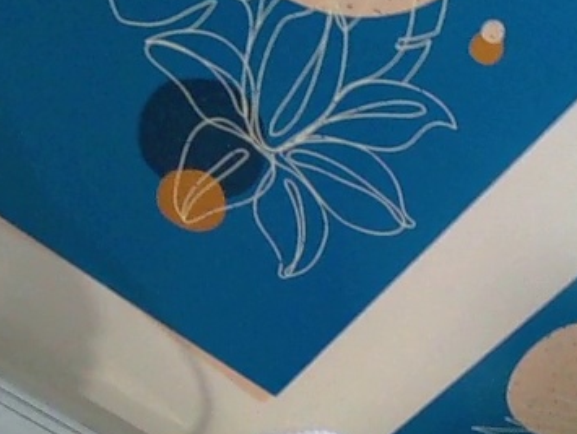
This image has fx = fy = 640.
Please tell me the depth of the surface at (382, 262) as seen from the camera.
0.575 m
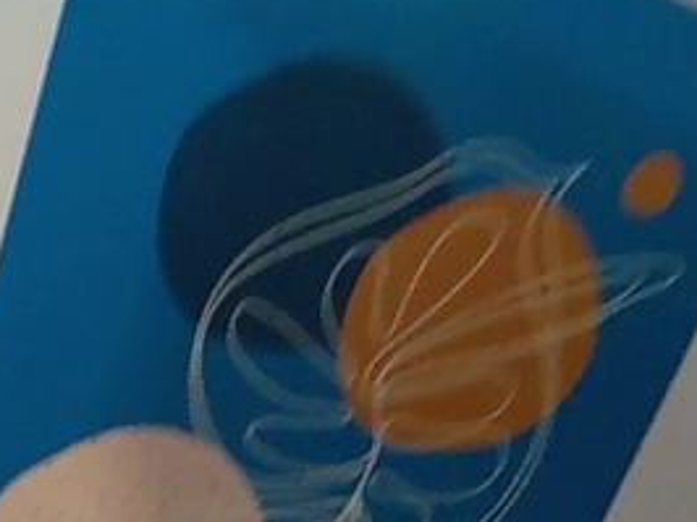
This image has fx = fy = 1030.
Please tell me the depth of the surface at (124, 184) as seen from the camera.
0.505 m
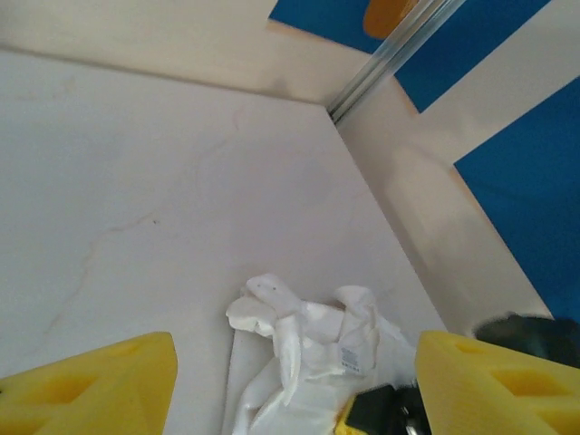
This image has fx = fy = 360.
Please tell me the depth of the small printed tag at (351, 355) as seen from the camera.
0.368 m
